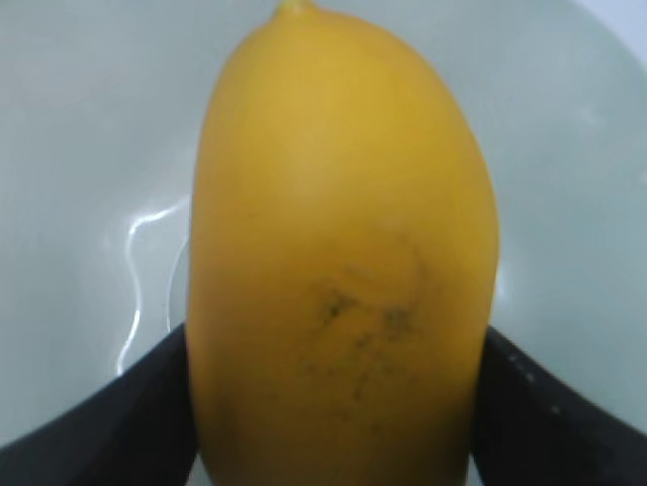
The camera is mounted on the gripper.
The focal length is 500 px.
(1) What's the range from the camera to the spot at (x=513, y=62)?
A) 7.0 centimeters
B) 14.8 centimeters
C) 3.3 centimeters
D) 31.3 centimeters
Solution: B
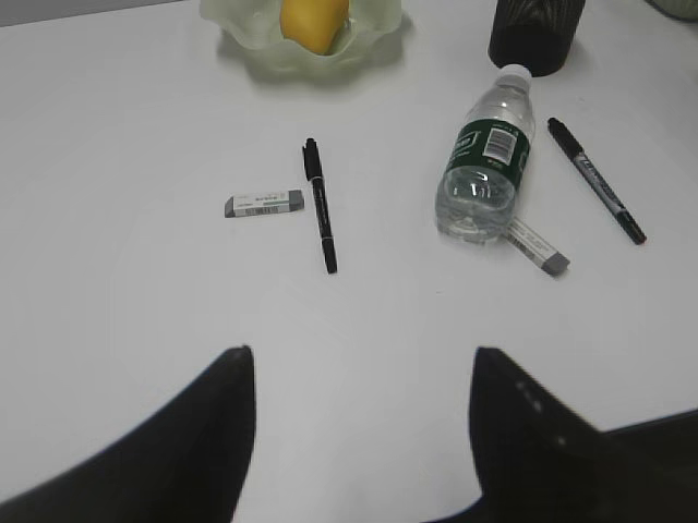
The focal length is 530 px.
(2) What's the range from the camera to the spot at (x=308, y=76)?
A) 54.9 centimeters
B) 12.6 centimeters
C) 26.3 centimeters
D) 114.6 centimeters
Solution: A
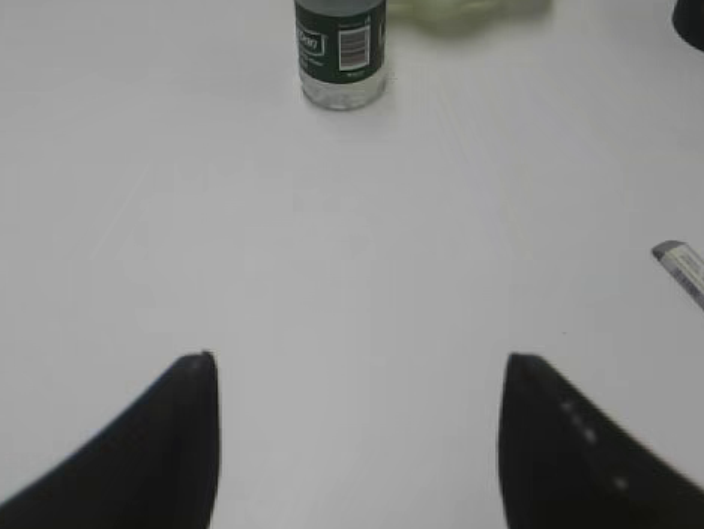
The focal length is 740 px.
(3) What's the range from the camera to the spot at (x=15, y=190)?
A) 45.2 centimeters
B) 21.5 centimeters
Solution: A
